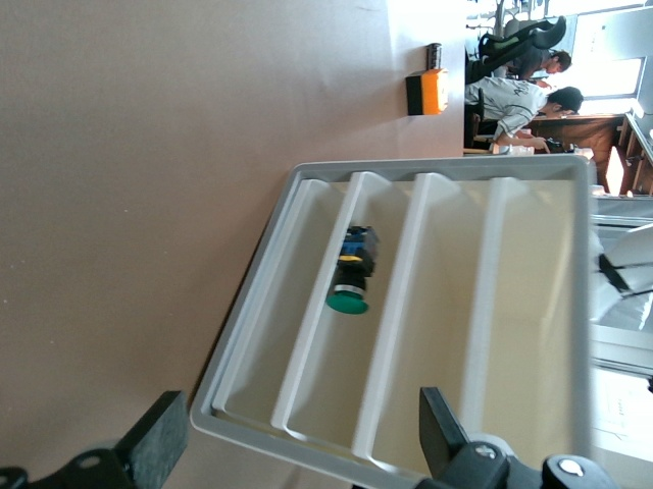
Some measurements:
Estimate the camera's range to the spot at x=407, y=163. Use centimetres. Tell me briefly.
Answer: 39.3 cm.
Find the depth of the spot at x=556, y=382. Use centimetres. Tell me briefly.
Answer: 28.9 cm or so.
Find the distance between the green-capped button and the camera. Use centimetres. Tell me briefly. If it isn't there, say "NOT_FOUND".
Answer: That's 35.4 cm.
